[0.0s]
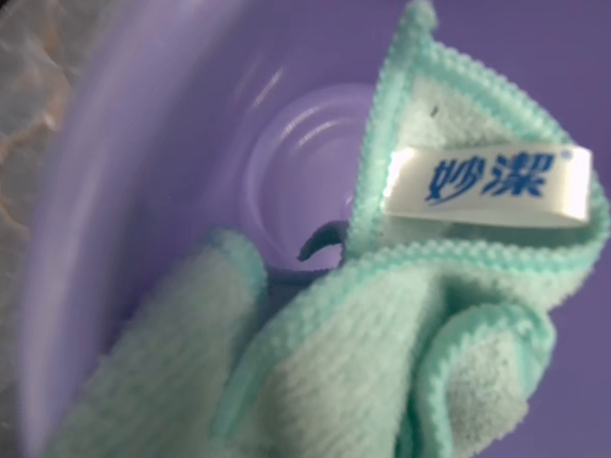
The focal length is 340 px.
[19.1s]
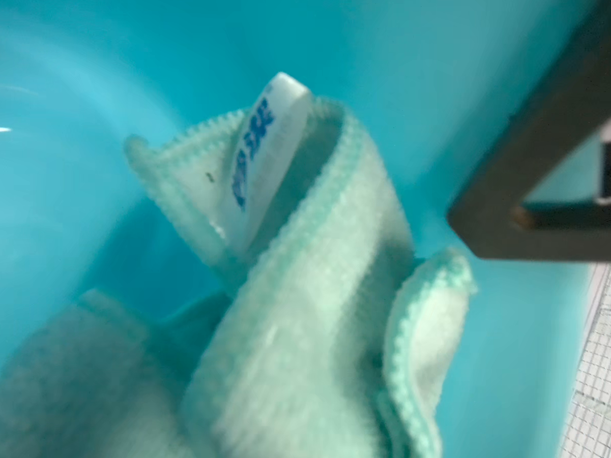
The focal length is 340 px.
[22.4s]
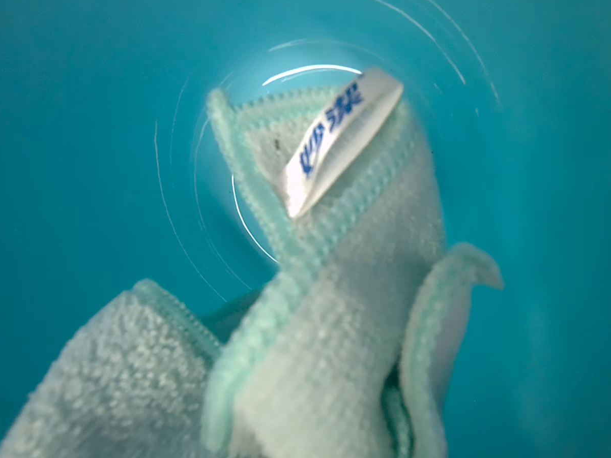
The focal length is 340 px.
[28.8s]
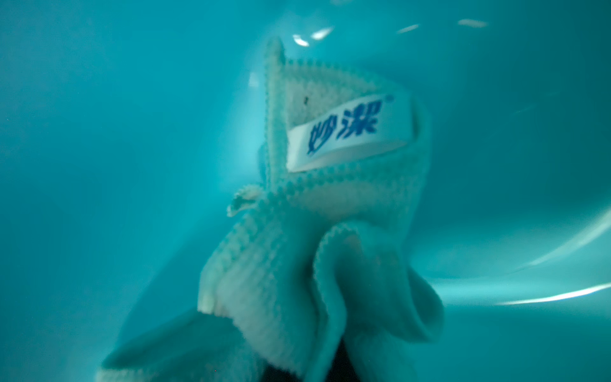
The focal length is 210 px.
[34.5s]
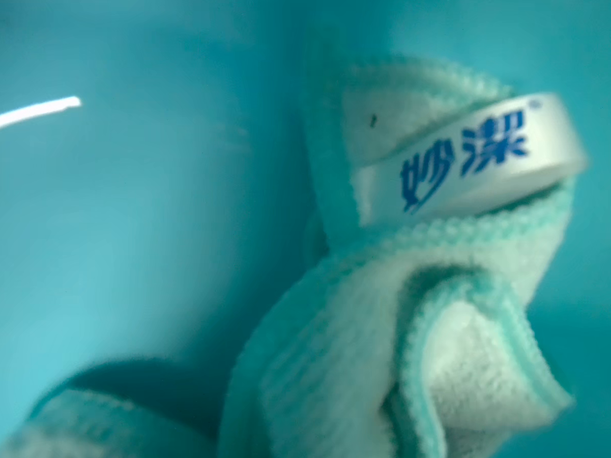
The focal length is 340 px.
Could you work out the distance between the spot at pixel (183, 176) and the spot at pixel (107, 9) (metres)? 0.027
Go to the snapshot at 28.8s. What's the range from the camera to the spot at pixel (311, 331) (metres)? 0.075
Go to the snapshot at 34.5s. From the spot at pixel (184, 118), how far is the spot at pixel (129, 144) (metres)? 0.010
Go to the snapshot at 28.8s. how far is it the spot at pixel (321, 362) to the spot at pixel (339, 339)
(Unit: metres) 0.011
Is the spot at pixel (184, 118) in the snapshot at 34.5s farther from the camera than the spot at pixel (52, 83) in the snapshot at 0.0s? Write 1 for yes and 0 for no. 0
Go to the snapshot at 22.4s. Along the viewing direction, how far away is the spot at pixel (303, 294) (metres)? 0.065
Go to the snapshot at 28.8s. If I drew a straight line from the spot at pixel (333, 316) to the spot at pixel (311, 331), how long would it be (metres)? 0.012
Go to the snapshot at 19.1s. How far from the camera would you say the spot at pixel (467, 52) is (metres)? 0.059
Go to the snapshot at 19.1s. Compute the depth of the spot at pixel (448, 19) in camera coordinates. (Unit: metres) 0.058
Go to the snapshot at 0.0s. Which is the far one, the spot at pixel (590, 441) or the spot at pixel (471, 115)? spot at pixel (590, 441)
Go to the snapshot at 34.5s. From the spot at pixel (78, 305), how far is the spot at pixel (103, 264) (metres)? 0.009
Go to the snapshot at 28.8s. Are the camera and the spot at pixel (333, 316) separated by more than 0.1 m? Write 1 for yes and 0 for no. 0
